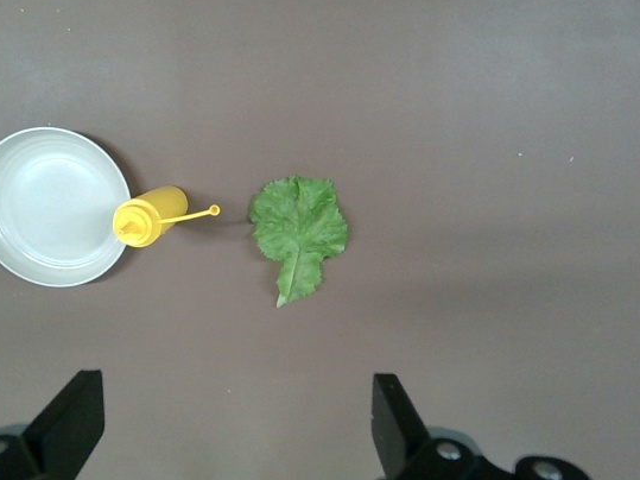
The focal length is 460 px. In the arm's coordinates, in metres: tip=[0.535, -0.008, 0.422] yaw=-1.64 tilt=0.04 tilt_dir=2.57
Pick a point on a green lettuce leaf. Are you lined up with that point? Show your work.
Green lettuce leaf: at (302, 229)
Going straight down, the gripper lands at: (267, 214)
Offset right in the picture: about 0.043 m
Offset up in the picture: about -0.019 m
Picture right, in the arm's axes = (cos(yaw), sin(yaw)) = (cos(-1.64), sin(-1.64)) = (-0.069, -0.998)
Picture up, in the arm's axes = (-sin(yaw), cos(yaw)) = (0.998, -0.069)
Move = offset right * picture right + offset up * picture up = 0.043 * (-0.069, -0.998) + (-0.019) * (0.998, -0.069) = (-0.022, -0.042) m
New position = tip + move = (0.535, -0.008) + (-0.022, -0.042) = (0.513, -0.050) m
Distance to move = sqrt((-0.022)^2 + (-0.042)^2) = 0.047 m
Lined up (within 0.02 m)? 0.047 >= 0.02, so no
